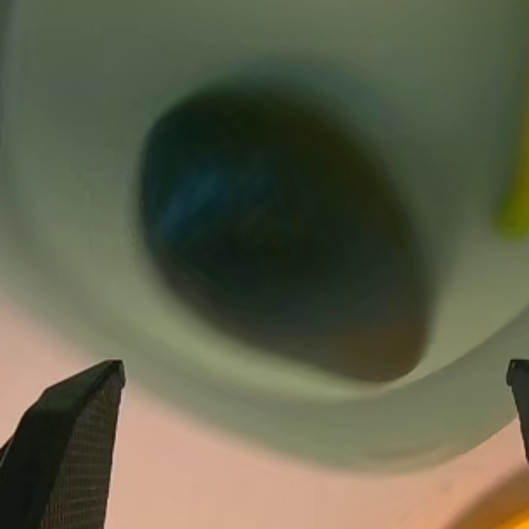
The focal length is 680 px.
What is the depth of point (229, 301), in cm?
21.8
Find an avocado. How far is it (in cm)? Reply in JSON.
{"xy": [279, 230], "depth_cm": 20.9}
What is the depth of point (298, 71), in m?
0.191
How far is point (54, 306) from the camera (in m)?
0.216
